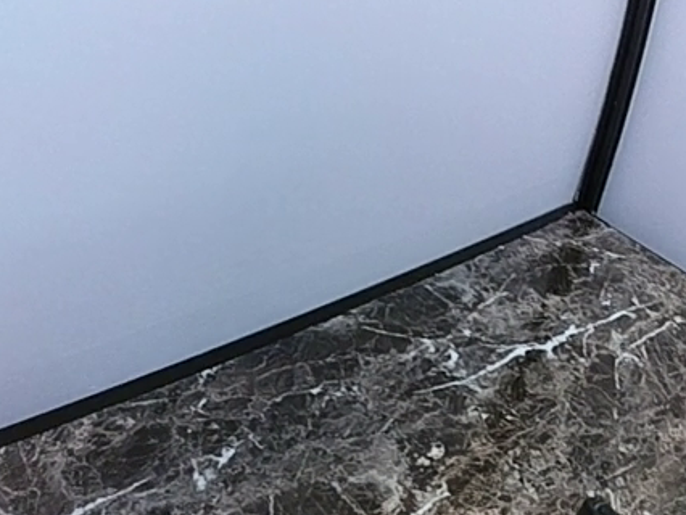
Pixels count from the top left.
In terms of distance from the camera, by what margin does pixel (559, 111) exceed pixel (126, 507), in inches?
12.2
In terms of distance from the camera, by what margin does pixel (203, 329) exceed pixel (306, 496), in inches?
4.8
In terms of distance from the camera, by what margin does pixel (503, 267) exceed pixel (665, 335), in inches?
3.3
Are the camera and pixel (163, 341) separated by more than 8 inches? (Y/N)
Y.
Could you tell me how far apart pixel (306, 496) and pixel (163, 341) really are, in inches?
7.5
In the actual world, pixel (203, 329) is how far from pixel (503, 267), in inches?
13.1
